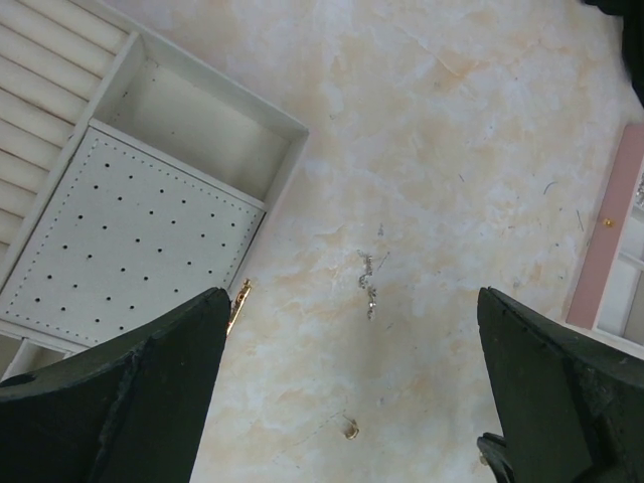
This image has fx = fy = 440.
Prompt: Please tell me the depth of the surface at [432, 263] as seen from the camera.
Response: 37.5 cm.

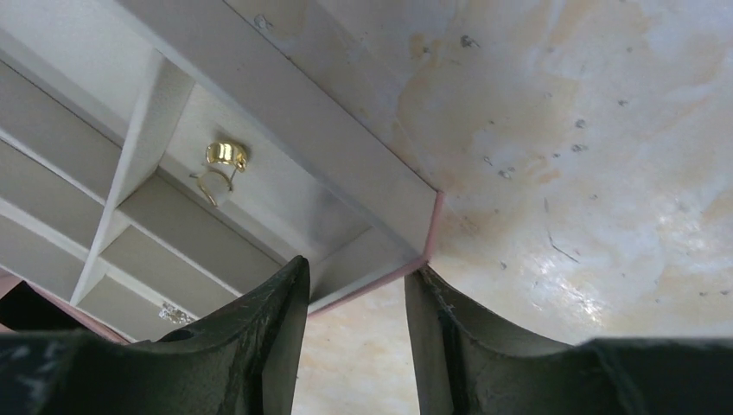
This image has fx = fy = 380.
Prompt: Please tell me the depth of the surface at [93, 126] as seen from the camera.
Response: 15.3 cm.

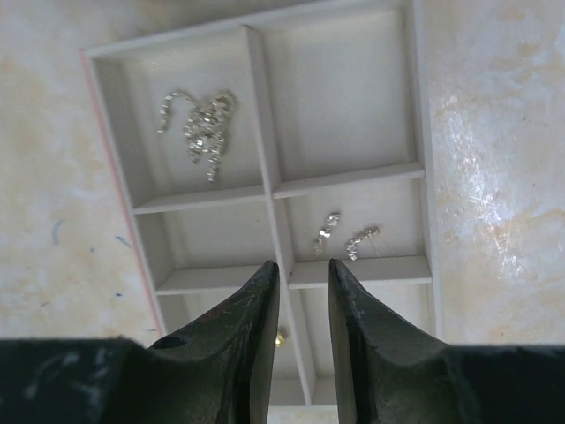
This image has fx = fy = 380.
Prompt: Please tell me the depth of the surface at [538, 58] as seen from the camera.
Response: 17.7 cm.

